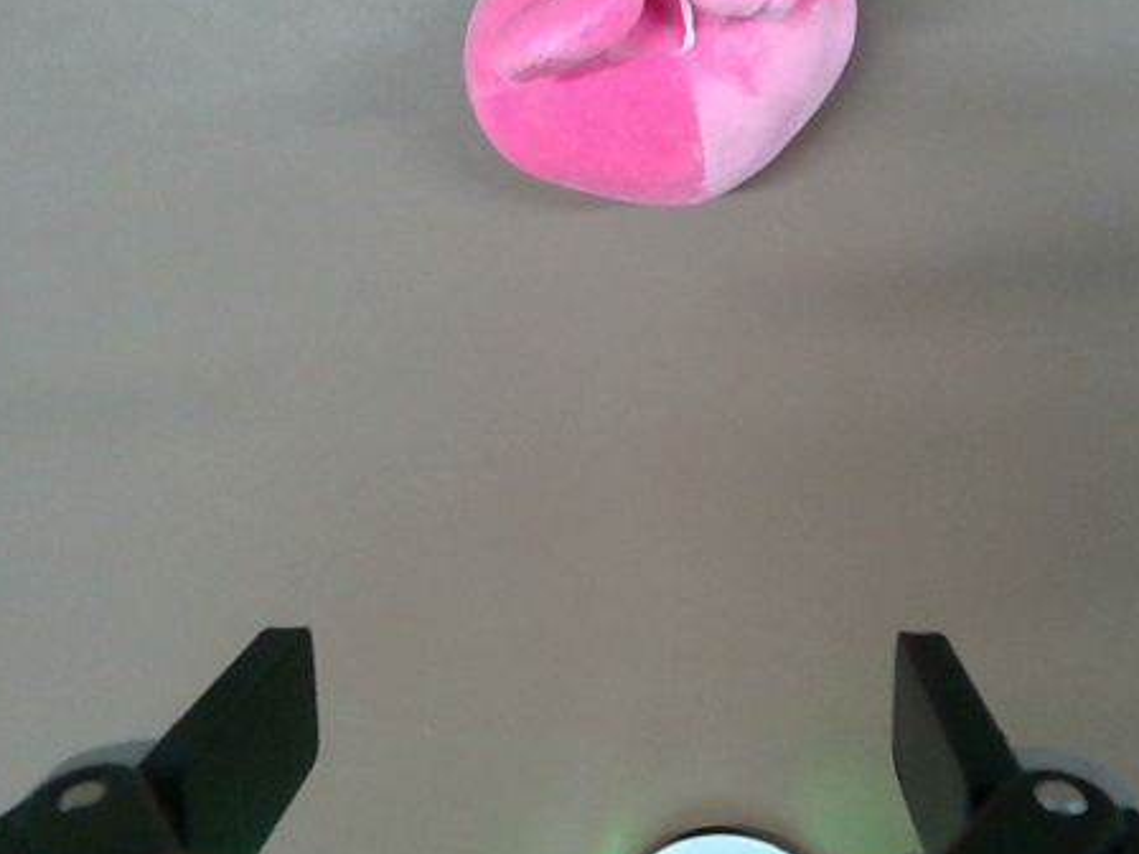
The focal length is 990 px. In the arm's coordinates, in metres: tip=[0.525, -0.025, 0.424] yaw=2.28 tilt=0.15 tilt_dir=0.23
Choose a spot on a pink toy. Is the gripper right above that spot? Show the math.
Pink toy: pixel (664, 31)
Where the gripper would land: (698, 281)
Error right in the image ≈ -0.005 m
Error up in the image ≈ 0.123 m
Image right, in the arm's axes = (cos(yaw), sin(yaw)) = (cos(2.28), sin(2.28)) = (-0.651, 0.759)
Image up, in the arm's axes = (-sin(yaw), cos(yaw)) = (-0.759, -0.651)
Move = error right × image right + error up × image up = -0.005 × (-0.651, 0.759) + 0.123 × (-0.759, -0.651) = (-0.090, -0.084) m
Target = tip + move = (0.525, -0.025) + (-0.090, -0.084) = (0.435, -0.109) m
Distance to move = √((-0.090)² + (-0.084)²) = 0.123 m
Lined up (within 0.02 m)? 0.123 ≥ 0.02, so no
